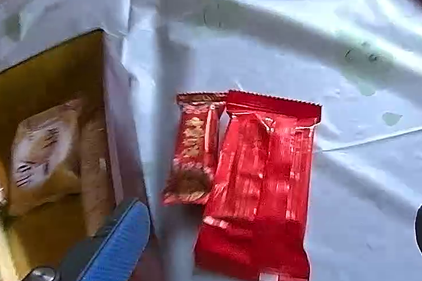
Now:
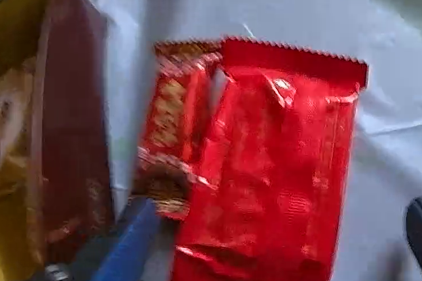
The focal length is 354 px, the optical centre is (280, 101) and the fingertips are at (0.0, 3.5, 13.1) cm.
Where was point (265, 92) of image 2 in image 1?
[256, 124]
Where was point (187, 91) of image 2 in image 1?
[205, 123]
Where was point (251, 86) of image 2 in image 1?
[247, 120]
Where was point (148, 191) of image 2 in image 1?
[177, 188]
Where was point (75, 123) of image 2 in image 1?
[118, 147]
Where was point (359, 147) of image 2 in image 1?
[317, 158]
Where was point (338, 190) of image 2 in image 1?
[306, 181]
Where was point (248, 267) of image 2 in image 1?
[251, 230]
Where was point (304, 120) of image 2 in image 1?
[282, 140]
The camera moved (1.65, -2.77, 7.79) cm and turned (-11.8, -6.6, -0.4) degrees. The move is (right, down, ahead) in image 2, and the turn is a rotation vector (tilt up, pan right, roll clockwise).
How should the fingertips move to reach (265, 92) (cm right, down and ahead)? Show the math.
Same point in image 1: (256, 124)
Lens distortion: small
Without the rotation = (256, 124) rotated by (11.8, 6.6, 0.4) degrees = (297, 51)
Shift in y = 51 - 92 = -41 px
Pixels from centre = 51 - 101 = -50 px
Depth = (focal length * move down - pixels from centre * move ahead) / shift = (354 * (-2.77) - (-50) * 7.79) / (-41) = (-980.58 - (-389.5)) / (-41) = -591.08 / (-41) = 14.4 cm
Right of the camera = (x - centre x) * depth / focal length = (265 - 280) * 14.4 / 354 = -0.6 cm
Down from the camera = (y - centre y) * depth / focal length = (92 - 101) * 14.4 / 354 = -0.4 cm
From the fingertips = (right, down, depth) - fingertips = (-0.6, -0.4, 14.4) - (0.0, 3.5, 13.1) = (-0.6, -3.9, 1.3) cm
If I closed now, would that point be between the fingertips? no
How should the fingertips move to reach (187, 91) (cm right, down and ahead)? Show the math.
Same point in image 1: (205, 123)
Lens distortion: small
Without the rotation = (205, 123) rotated by (11.8, 6.6, 0.4) degrees = (247, 50)
Shift in x = 247 - 187 = 60 px
Pixels from centre = 247 - 280 = -33 px
Depth = (focal length * move right - pixels from centre * move ahead) / shift = (354 * 1.65 - (-33) * 7.79) / 60 = (584.1 - (-257.07)) / 60 = 841.17 / 60 = 14.0 cm
Right of the camera = (x - centre x) * depth / focal length = (187 - 280) * 14.0 / 354 = -3.7 cm
Down from the camera = (y - centre y) * depth / focal length = (91 - 101) * 14.0 / 354 = -0.4 cm
From the fingertips = (right, down, depth) - fingertips = (-3.7, -0.4, 14.0) - (0.0, 3.5, 13.1) = (-3.7, -3.9, 0.9) cm
If I closed now, would that point be between the fingertips? no
